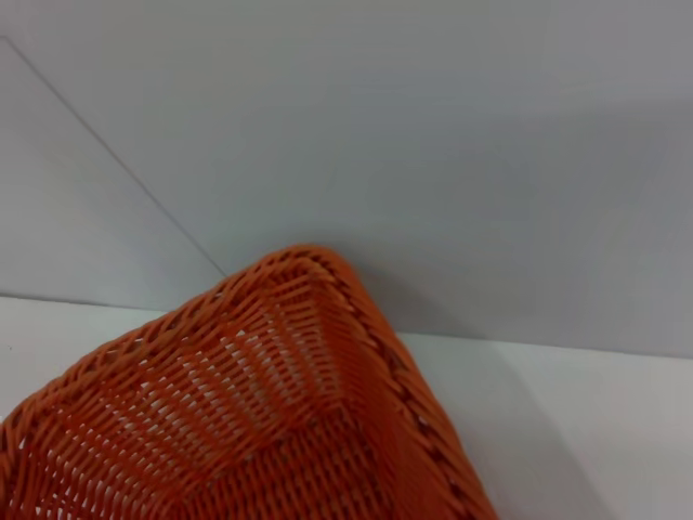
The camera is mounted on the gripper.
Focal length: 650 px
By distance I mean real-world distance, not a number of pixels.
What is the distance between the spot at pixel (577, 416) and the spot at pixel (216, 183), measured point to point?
Roughly 22.9 centimetres
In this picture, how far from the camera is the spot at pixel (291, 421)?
Roughly 40.7 centimetres
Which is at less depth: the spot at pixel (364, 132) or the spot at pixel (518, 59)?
The spot at pixel (518, 59)
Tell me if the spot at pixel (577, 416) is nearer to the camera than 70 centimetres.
Yes
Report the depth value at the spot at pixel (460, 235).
Roughly 31.3 centimetres
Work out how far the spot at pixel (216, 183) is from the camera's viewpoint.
Roughly 33.1 centimetres
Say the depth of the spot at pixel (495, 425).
Roughly 37.5 centimetres
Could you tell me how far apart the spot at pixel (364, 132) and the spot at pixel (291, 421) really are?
Roughly 21.0 centimetres
